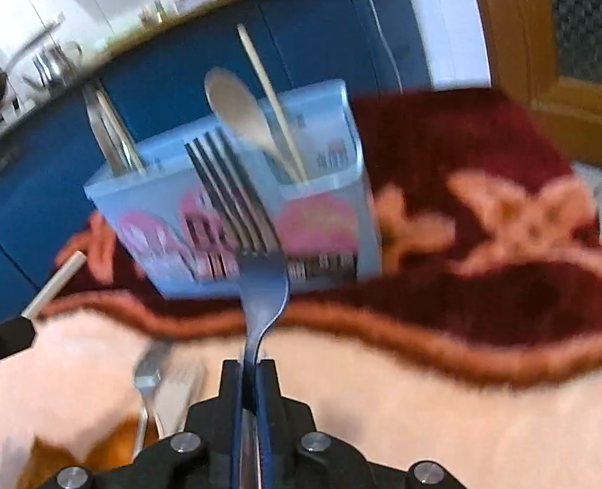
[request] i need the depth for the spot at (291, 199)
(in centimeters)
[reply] 20.8 centimeters
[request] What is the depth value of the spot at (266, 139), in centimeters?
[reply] 23.6 centimeters
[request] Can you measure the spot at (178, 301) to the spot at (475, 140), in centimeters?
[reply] 31.2 centimeters
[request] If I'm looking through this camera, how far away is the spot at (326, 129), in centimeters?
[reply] 23.7 centimeters
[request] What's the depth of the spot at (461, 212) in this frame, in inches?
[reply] 10.4 inches
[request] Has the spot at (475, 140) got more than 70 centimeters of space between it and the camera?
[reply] no
